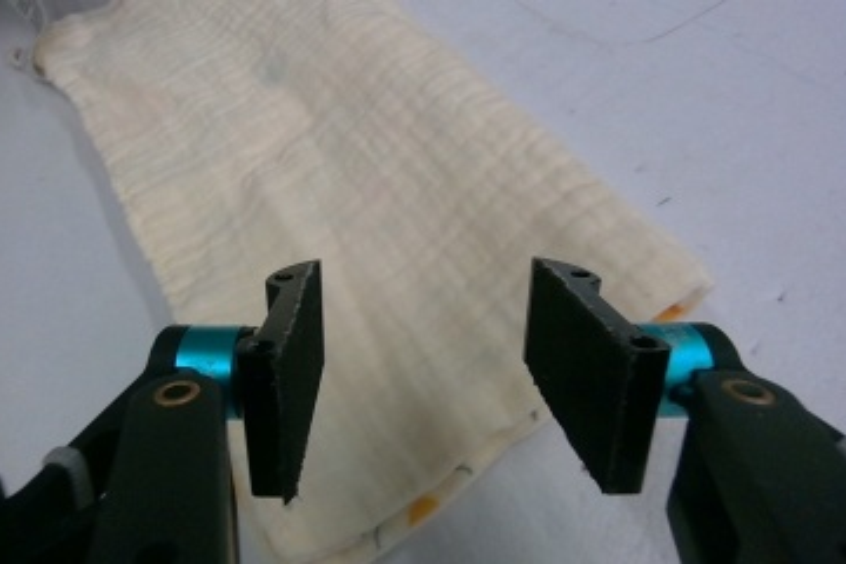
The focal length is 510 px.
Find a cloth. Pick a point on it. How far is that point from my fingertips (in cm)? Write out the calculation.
Where the fingertips would meet: at (413, 311), depth ≈ 11.2 cm
Cloth: at (370, 200), depth ≈ 17.5 cm
Ahead = object depth - fingertip depth = 17.5 - 11.2 = 6.3 cm
Right of the fingertips ≈ -1.0 cm
Down from the fingertips ≈ -3.4 cm
Distance = √(ahead² + right² + down²) = √(6.3² + (-1.0)² + (-3.4)²) = 7.2 cm
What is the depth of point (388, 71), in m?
0.186
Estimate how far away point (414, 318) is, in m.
0.153
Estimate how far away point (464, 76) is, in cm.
17.2
